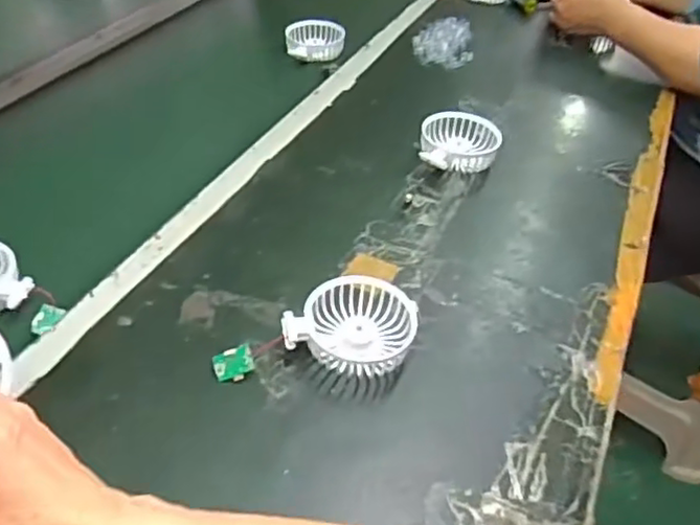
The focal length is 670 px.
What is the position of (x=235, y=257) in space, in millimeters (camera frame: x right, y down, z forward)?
(-106, -5, 619)

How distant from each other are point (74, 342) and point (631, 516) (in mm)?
1046

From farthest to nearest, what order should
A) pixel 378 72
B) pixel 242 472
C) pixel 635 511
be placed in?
pixel 635 511
pixel 378 72
pixel 242 472

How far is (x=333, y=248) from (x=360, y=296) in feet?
0.269

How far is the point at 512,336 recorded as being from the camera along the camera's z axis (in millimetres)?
583

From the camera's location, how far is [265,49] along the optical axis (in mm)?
1123

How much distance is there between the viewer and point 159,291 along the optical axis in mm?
585

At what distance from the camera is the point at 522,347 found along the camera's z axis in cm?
57.5

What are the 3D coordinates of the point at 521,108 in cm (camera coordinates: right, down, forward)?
(22.3, -20.2, 86.3)

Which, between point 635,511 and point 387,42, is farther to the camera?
point 635,511

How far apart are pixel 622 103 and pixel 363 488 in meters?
0.644

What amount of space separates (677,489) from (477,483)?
3.024 feet

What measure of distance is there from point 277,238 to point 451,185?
21.3 centimetres

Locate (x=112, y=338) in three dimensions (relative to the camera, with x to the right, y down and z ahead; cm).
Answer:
(-19.4, 6.1, 54.6)

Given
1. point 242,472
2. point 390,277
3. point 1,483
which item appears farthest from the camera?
point 390,277

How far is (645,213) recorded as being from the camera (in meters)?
0.719

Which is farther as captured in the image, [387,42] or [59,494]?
[387,42]

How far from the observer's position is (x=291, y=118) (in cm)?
81.8

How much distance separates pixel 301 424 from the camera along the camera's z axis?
502mm

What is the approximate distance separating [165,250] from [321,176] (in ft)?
0.601

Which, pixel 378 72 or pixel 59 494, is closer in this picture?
pixel 59 494

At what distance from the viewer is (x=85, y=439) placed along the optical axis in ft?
1.526

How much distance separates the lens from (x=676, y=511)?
121.4cm
